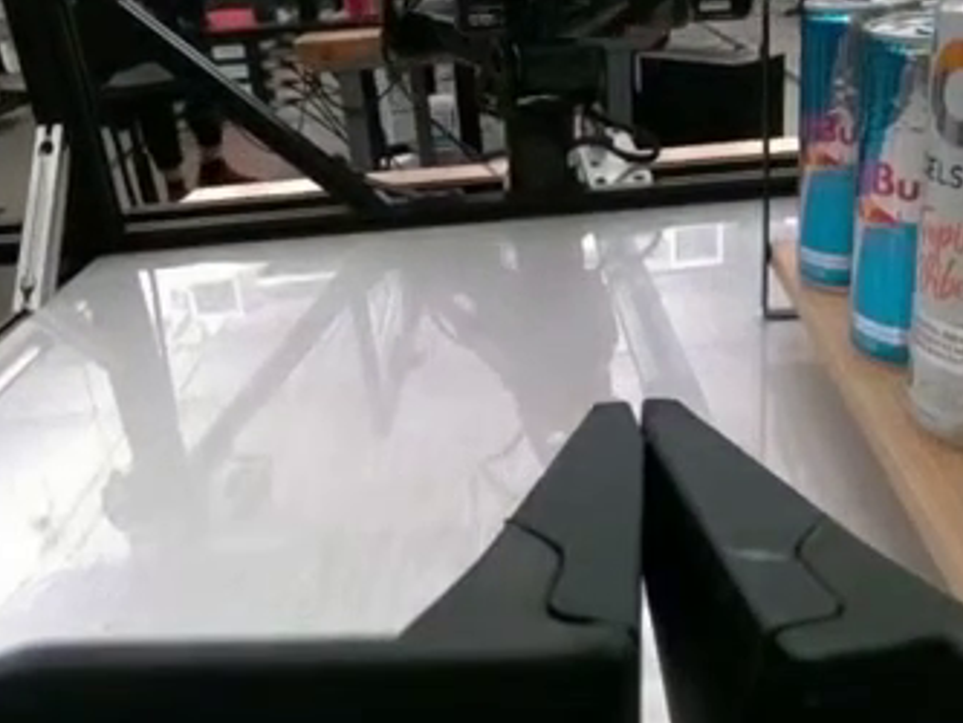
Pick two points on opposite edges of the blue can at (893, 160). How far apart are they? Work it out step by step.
True size ~ 13.4 cm
Opposite edges: (886, 359), (899, 15)
Size in pixels = sqrt((899 - 886)**2 + (359 - 15)**2) = 344 px
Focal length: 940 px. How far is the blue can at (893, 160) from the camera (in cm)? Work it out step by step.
Distance from the camera = focal length * true size / size in pixels = 940 * 13.4 / 344 = 36.6 cm
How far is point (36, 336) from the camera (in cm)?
60.3
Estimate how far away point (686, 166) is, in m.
0.797
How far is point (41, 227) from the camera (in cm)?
68.1
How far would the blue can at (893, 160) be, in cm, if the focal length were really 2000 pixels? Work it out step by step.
Distance from the camera = focal length * true size / size in pixels = 2000 * 13.4 / 344 = 77.9 cm
